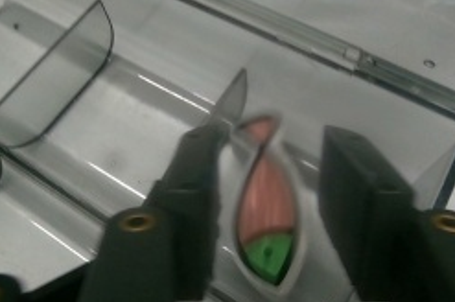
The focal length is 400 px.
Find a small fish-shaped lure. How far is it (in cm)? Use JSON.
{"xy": [268, 203], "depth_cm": 9.4}
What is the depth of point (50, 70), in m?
0.133
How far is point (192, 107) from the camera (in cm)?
14.4
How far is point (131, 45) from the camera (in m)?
0.155
